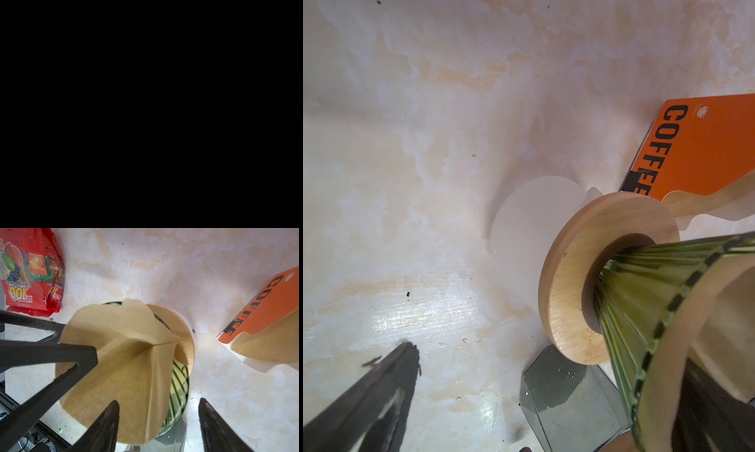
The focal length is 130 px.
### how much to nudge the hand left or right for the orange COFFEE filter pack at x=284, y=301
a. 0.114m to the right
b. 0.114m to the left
a

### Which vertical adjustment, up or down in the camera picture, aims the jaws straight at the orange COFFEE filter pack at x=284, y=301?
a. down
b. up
b

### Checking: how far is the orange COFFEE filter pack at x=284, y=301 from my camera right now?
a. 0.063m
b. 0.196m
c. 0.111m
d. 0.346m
c

